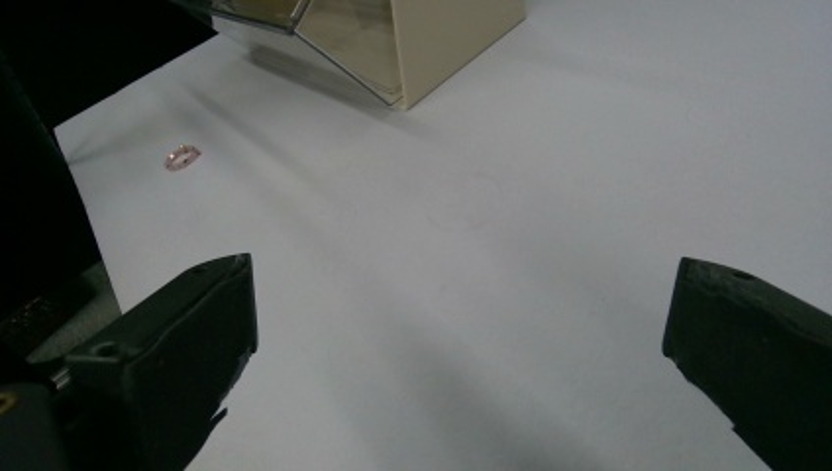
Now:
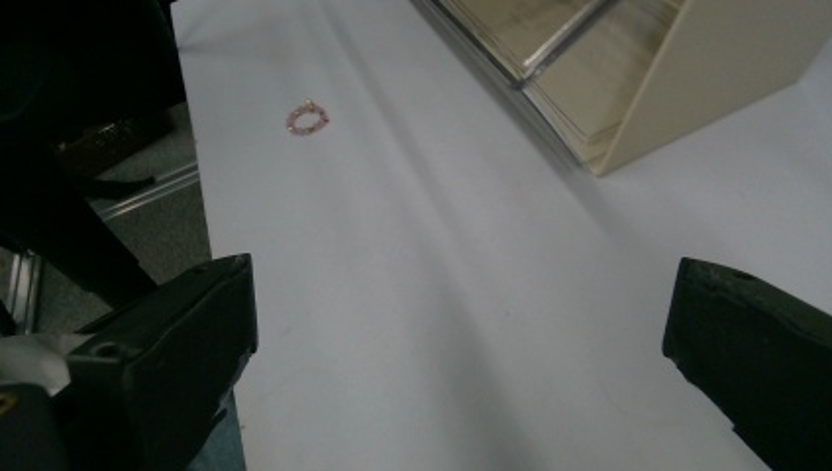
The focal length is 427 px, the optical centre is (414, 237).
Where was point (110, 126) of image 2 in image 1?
[25, 309]
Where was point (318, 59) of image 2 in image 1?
[188, 121]
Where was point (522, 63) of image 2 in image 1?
[289, 16]
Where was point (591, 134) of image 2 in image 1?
[396, 87]
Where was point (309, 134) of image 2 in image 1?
[185, 167]
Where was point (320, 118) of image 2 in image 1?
[193, 153]
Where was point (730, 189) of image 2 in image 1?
[497, 85]
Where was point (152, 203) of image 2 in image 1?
hidden
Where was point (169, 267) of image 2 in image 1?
hidden
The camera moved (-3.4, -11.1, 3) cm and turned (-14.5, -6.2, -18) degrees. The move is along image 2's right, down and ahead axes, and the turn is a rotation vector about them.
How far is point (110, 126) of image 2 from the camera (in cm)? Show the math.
In image 1: (25, 309)
Lens distortion: small
With the camera's turn undone = (25, 309) rotated by (14.5, 6.2, 18) degrees = (107, 91)
Parallax in y = 91 - 126 = -35 px
Pixels from centre = 91 - 237 = -146 px
Depth = (focal length × move down - pixels from centre × move ahead) / parallax = (427 × (-11.1) - (-146) × 3) / (-35) = (-4739.7 - (-438)) / (-35) = -4301.7 / (-35) = 122.9 cm
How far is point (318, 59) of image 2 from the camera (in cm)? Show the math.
In image 1: (188, 121)
Lens distortion: small
With the camera's turn undone = (188, 121) rotated by (14.5, 6.2, 18) degrees = (286, -62)
Parallax in y = -62 - 59 = -121 px
Pixels from centre = -62 - 237 = -299 px
Depth = (focal length × move down - pixels from centre × move ahead) / parallax = (427 × (-11.1) - (-299) × 3) / (-121) = (-4739.7 - (-897)) / (-121) = -3842.7 / (-121) = 31.8 cm
